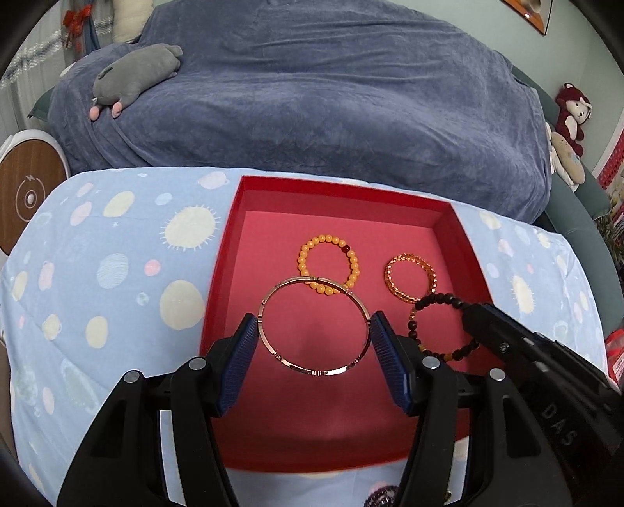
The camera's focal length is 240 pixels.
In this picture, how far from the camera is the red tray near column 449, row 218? The depth is 251 mm.
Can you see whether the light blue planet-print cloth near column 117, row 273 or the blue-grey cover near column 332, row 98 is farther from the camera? The blue-grey cover is the more distant one.
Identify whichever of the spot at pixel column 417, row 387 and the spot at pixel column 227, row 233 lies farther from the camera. The spot at pixel column 227, row 233 is farther.
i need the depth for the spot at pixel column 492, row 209 The camera is 785 mm from the spot at pixel column 492, row 209.
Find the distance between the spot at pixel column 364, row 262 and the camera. Roughly 241 mm from the viewpoint.
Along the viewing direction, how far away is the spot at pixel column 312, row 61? Depth: 740 mm.
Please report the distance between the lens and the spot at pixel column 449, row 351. Close to 193 mm.
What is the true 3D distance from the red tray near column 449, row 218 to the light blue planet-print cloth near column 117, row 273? I'd say 380 mm.
